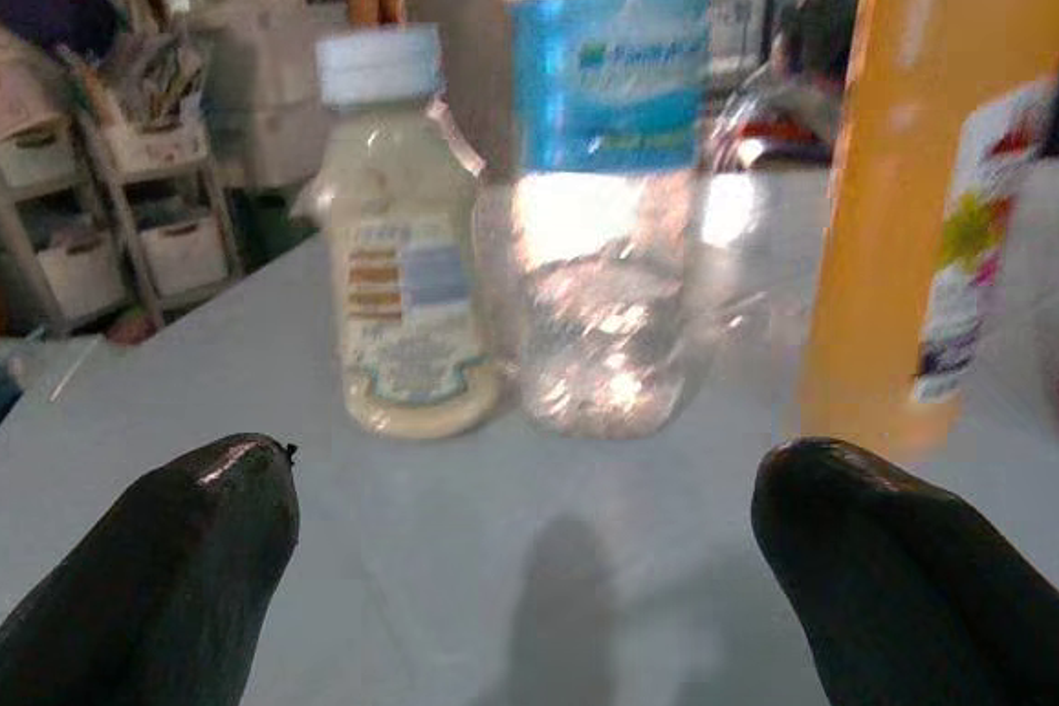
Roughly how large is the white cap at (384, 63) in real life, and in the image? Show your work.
Physical size ≈ 3.9 cm
Edges: (318, 72), (440, 57)
Size in the image = √((440 − 318)² + (72 − 57)²) = 123 px
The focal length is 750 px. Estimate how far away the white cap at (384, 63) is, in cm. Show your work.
Depth = focal length × physical size ÷ size in the image = 750 × 3.9 ÷ 123 = 23.8 cm
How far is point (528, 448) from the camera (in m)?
0.284
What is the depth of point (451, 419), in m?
0.285
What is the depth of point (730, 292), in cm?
41.6
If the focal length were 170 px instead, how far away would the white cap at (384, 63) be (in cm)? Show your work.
Depth = focal length × physical size ÷ size in the image = 170 × 3.9 ÷ 123 = 5.4 cm
